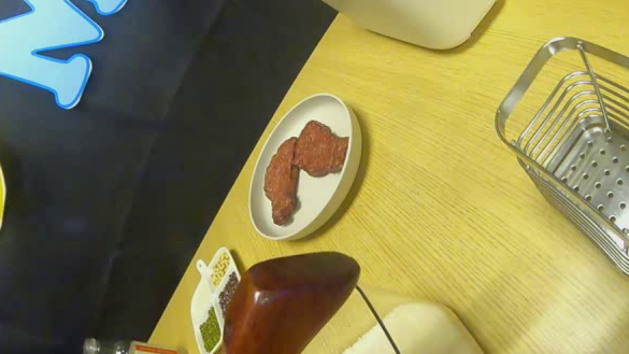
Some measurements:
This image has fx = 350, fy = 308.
Prompt: How far from the camera would you say the surface at [388, 248] is? A rough figure will do.
Response: about 0.29m

Prompt: Depth ordering question: the surface at [443, 157] in front of the surface at [48, 337] relative to the camera?
Response: yep

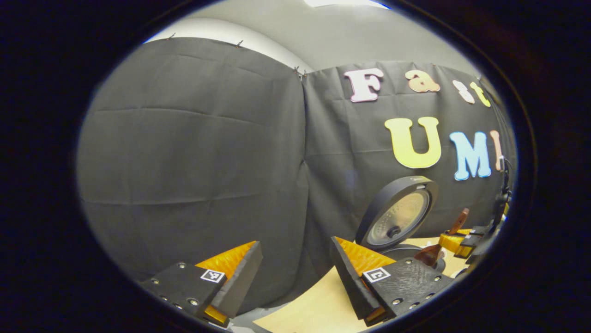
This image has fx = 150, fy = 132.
Prompt: How far from the camera would you say the surface at [274, 212] is? A rough figure will do.
Response: about 0.76m

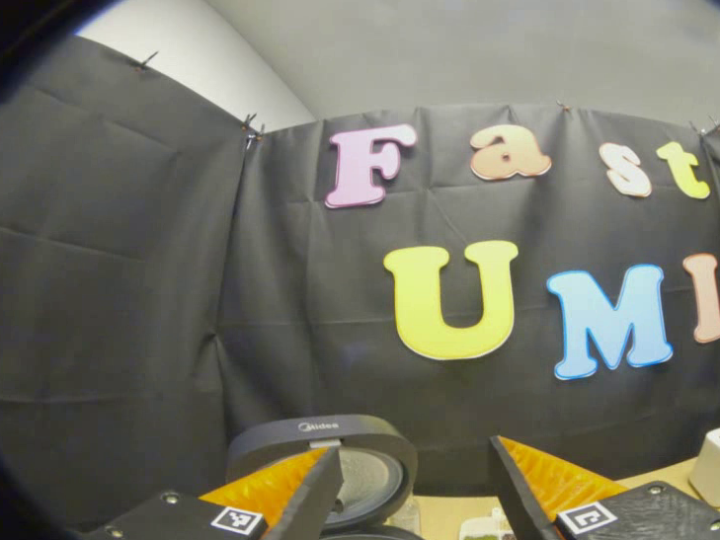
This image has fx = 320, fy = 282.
Prompt: How far from the camera would you say the surface at [547, 339] is? A rough figure will do.
Response: about 0.65m

